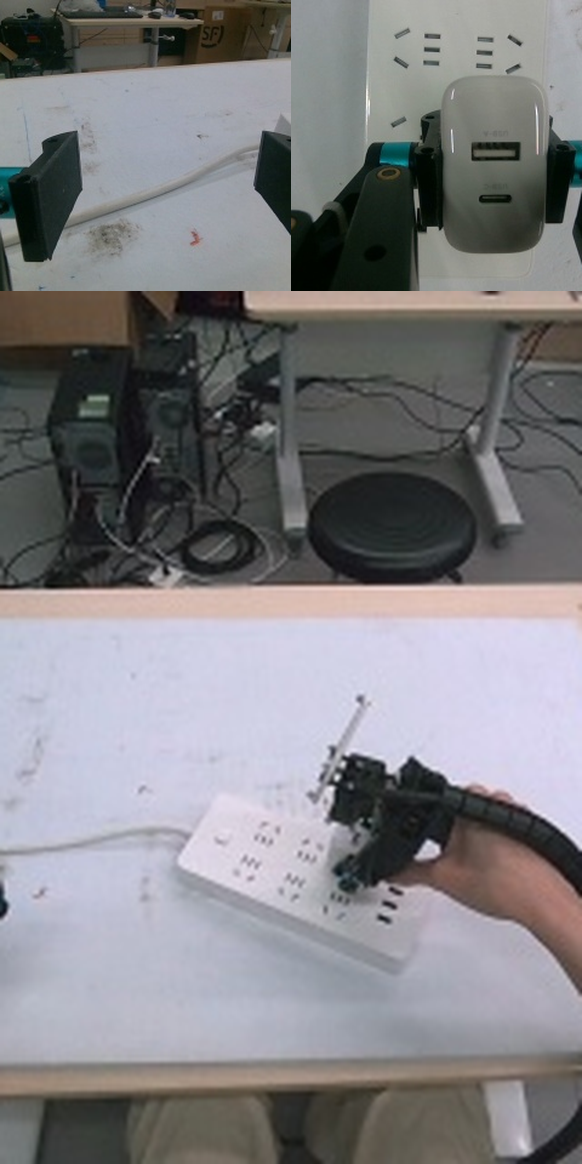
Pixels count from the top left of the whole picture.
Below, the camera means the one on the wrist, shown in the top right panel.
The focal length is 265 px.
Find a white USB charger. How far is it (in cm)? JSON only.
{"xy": [492, 164], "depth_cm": 8.8}
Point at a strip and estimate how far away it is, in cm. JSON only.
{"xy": [388, 78], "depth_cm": 12.5}
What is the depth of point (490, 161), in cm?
8.8
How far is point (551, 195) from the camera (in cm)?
9.1
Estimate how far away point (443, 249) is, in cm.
13.1
